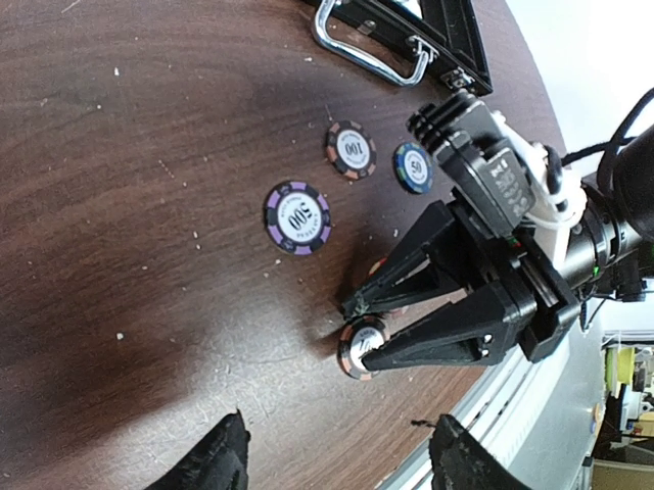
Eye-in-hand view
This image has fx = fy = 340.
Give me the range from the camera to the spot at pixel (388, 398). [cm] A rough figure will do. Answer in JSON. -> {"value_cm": 21}
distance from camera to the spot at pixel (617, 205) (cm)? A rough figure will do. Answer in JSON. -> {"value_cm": 14}
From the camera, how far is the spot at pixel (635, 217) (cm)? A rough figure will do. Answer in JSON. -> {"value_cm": 13}
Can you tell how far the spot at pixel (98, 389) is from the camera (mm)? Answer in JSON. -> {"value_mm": 116}
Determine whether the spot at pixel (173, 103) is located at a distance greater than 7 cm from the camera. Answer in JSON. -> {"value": true}
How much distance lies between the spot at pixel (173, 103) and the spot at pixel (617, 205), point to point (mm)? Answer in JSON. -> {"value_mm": 242}
